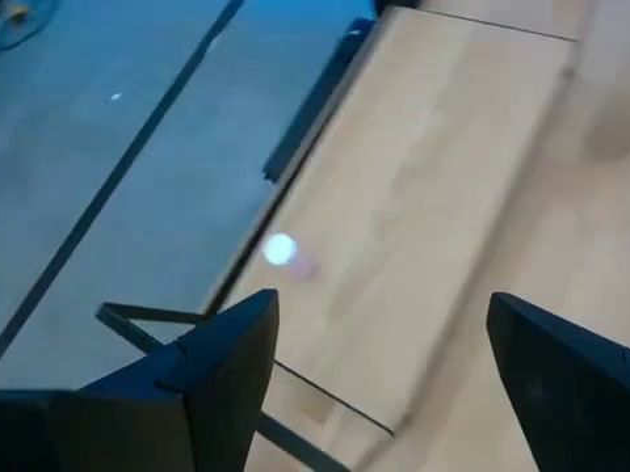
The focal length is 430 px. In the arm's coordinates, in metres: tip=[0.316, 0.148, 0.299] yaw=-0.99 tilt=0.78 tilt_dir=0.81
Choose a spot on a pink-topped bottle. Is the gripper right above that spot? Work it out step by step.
Pink-topped bottle: at (280, 252)
Where the gripper would land: (435, 391)
Error right in the picture ~ -0.113 m
Error up in the picture ~ 0.104 m
Picture right, in the arm's axes = (cos(yaw), sin(yaw)) = (cos(-0.99), sin(-0.99)) = (0.549, -0.836)
Picture up, in the arm's axes = (-sin(yaw), cos(yaw)) = (0.836, 0.549)
Move = error right * picture right + error up * picture up = -0.113 * (0.549, -0.836) + 0.104 * (0.836, 0.549) = (0.025, 0.152) m
Goal = tip + move = (0.316, 0.148) + (0.025, 0.152) = (0.341, 0.300) m
Length of the move = sqrt(0.025**2 + 0.152**2) = 0.154 m
Lined up (within 0.02 m)? 0.154 >= 0.02, so no
